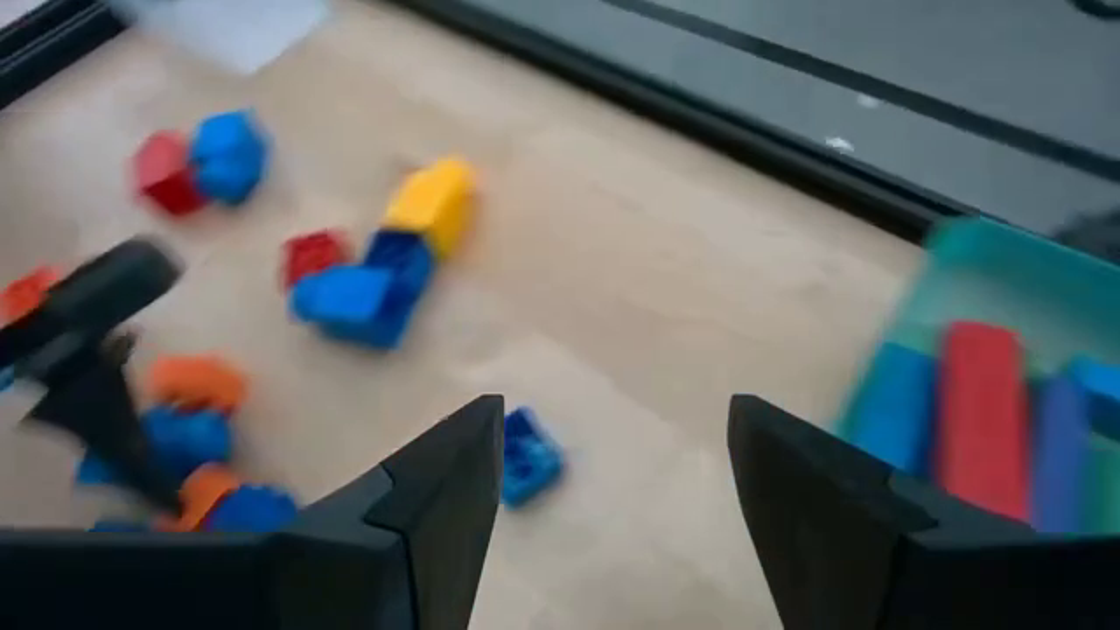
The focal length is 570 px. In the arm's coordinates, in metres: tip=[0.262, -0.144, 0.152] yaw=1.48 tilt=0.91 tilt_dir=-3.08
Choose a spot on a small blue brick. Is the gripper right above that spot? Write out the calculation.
Small blue brick: pixel (529, 454)
Going straight down, the gripper lands at: (657, 548)
Gap right in the image ~ -0.052 m
Gap up in the image ~ 0.037 m
Image right, in the arm's axes = (cos(yaw), sin(yaw)) = (cos(1.48), sin(1.48)) = (0.091, 0.996)
Image up, in the arm's axes = (-sin(yaw), cos(yaw)) = (-0.996, 0.091)
Move = gap right * image right + gap up * image up = -0.052 * (0.091, 0.996) + 0.037 * (-0.996, 0.091) = (-0.042, -0.048) m
Goal = tip + move = (0.262, -0.144) + (-0.042, -0.048) = (0.220, -0.192) m
Distance to move = sqrt((-0.042)**2 + (-0.048)**2) = 0.064 m
Lined up (within 0.02 m)? 0.064 >= 0.02, so no
